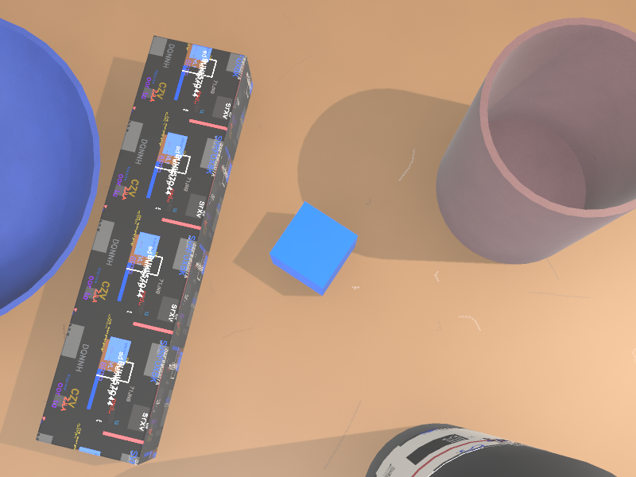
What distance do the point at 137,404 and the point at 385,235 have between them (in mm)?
150

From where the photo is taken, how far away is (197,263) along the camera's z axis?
38.0 centimetres

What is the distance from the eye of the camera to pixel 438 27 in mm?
430

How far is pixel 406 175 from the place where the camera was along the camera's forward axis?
0.414 metres

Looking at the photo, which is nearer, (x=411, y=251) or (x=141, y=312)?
(x=141, y=312)

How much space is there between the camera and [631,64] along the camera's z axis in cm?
32.0

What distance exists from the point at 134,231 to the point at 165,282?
0.094ft

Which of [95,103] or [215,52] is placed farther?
[95,103]

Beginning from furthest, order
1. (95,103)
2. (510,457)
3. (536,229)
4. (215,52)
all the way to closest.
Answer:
(95,103), (215,52), (536,229), (510,457)

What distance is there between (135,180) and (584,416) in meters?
0.249

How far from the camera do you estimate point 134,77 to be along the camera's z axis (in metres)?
0.424

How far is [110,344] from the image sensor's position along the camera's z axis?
357 millimetres

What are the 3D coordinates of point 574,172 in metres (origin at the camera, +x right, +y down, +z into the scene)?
(0.134, -0.035, 0.410)

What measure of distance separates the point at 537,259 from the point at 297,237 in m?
0.123

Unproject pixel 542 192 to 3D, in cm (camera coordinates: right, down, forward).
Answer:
(11.7, -2.4, 40.8)

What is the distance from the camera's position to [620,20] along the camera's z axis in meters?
0.430

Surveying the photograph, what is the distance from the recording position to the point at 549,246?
0.353 meters

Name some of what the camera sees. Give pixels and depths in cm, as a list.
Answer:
- cube [313, 248]: 37.5 cm
